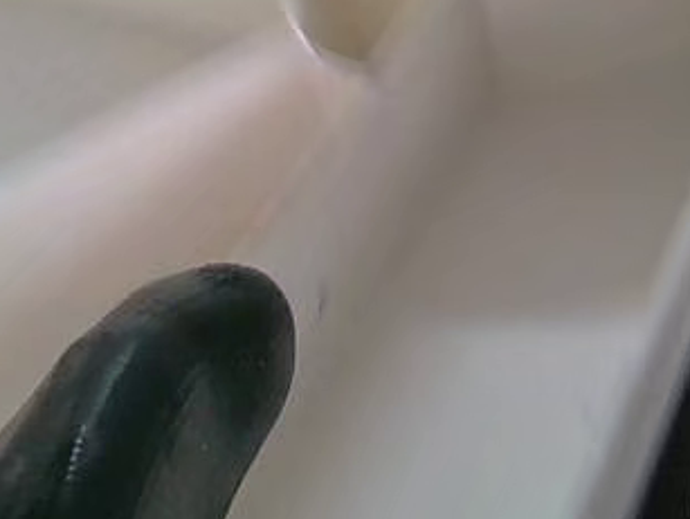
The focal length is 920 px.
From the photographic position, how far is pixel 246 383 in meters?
0.090

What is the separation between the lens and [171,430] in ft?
0.233

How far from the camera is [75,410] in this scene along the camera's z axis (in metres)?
0.067

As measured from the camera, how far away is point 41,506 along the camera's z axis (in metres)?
0.061
